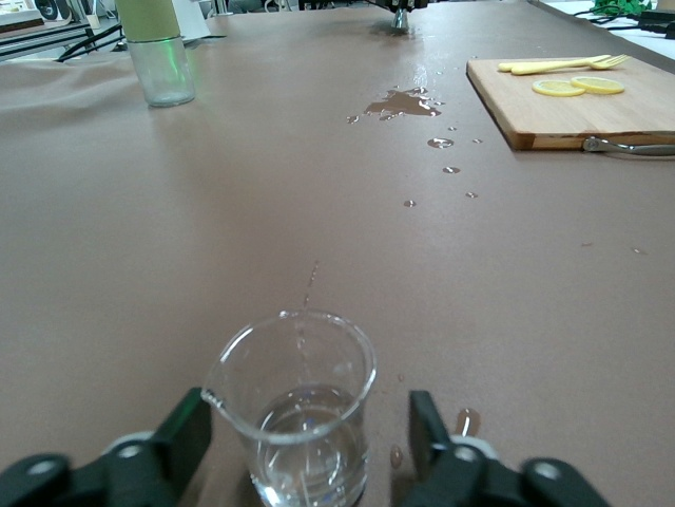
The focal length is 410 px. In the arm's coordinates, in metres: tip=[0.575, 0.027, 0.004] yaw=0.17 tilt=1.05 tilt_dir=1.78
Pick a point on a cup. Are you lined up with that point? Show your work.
Cup: at (291, 379)
Going straight down, the gripper lands at: (314, 412)
Offset right in the image: about -0.011 m
Offset up in the image: about 0.014 m
Image right, in the arm's axes = (cos(yaw), sin(yaw)) = (cos(0.17), sin(0.17)) = (0.986, 0.169)
Image up, in the arm's axes = (-sin(yaw), cos(yaw)) = (-0.169, 0.986)
Move = offset right * image right + offset up * image up = -0.011 * (0.986, 0.169) + 0.014 * (-0.169, 0.986) = (-0.013, 0.012) m
New position = tip + move = (0.575, 0.027) + (-0.013, 0.012) = (0.562, 0.039) m
Length of the move = sqrt((-0.013)^2 + 0.012^2) = 0.018 m
Lined up (within 0.02 m)? 0.018 < 0.02, so yes
